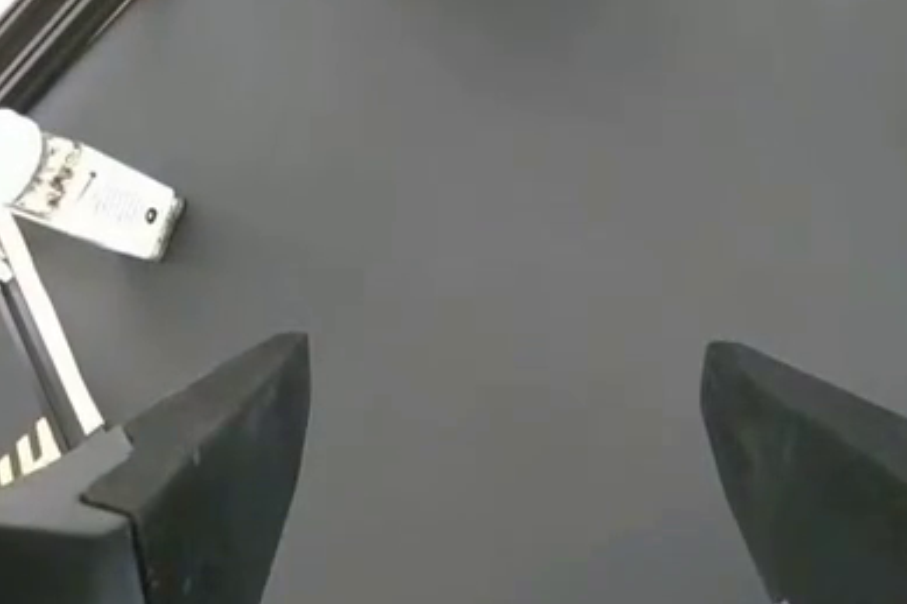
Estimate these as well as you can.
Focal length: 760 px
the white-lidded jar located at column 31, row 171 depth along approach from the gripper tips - 245 mm.
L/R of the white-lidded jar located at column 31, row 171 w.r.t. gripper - Left.
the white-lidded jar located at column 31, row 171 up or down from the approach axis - Down.
